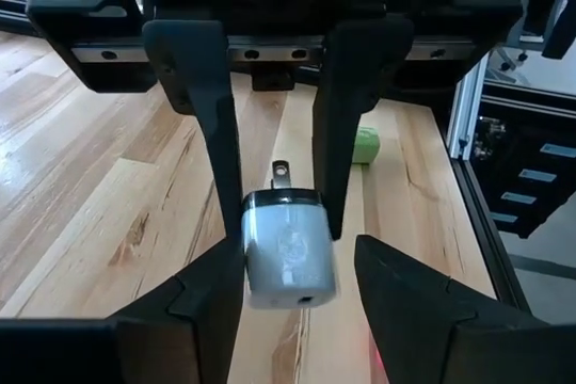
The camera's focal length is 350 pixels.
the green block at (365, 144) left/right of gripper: Right.
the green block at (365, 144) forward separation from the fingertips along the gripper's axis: 0.225 m.
